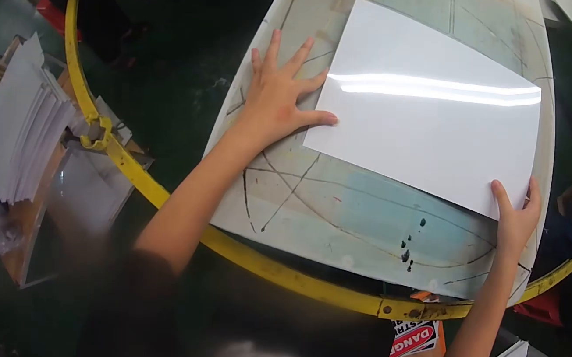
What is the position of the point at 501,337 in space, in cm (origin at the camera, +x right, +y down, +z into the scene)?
(60.5, 44.9, 47.2)

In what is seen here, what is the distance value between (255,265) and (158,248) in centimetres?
23.5

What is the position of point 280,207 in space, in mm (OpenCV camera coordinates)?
(-7, 37, 344)

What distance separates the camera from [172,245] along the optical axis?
10.73 inches

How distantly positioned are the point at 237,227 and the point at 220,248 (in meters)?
0.16

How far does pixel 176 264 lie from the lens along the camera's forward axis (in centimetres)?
28.4

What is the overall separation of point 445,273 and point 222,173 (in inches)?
13.38

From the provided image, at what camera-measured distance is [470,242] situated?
331 mm

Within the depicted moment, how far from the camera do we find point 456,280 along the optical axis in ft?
1.07

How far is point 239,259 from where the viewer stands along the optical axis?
47.6cm

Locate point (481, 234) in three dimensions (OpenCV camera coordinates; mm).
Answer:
(302, 85, 329)

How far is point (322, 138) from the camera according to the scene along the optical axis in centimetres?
34.9

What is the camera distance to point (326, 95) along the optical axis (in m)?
0.35

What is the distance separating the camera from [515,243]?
0.26 metres

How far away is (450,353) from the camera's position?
286mm
